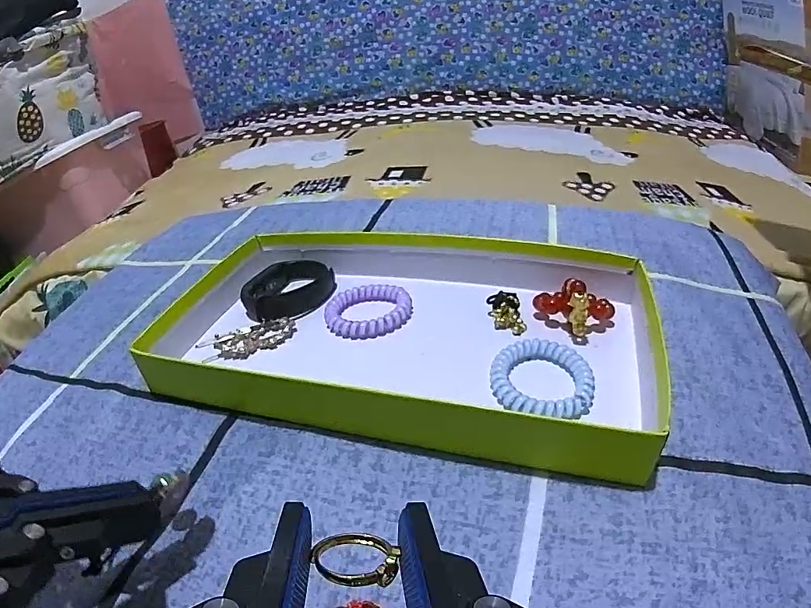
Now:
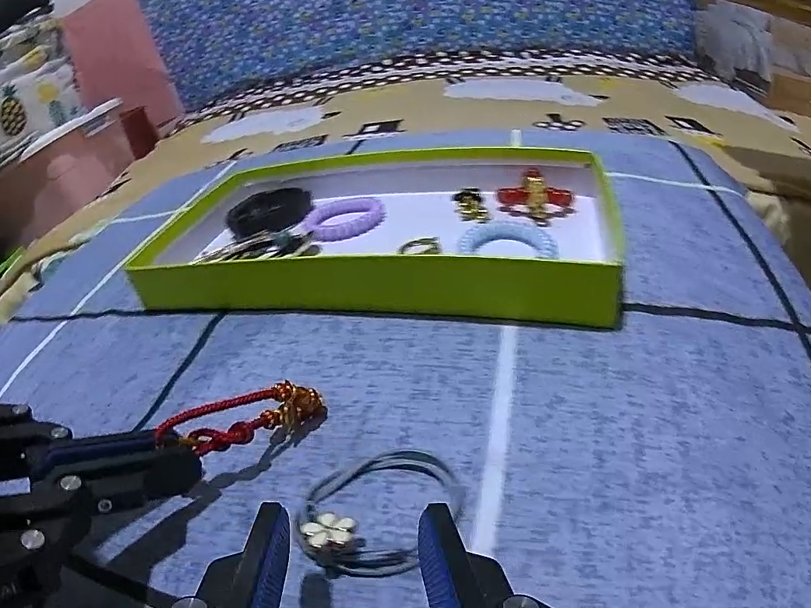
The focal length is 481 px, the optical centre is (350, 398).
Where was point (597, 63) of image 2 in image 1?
[627, 114]
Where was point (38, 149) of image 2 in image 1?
[53, 158]
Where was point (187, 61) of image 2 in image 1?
[212, 77]
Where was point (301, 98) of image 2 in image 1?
[324, 128]
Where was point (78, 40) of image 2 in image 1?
[104, 44]
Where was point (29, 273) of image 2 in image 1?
[34, 292]
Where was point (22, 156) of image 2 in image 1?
[37, 164]
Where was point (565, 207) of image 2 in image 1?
[604, 321]
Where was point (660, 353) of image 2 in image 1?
[688, 521]
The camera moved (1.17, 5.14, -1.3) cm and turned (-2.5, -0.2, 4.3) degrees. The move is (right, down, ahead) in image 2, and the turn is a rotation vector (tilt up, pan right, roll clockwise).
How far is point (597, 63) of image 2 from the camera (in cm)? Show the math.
In image 1: (627, 114)
Lens distortion: too large to triangulate
Depth by eye ~ 91.2 cm
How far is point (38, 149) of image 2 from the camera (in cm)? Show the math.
In image 1: (53, 158)
Lens distortion: too large to triangulate
Depth by eye ~ 83.5 cm
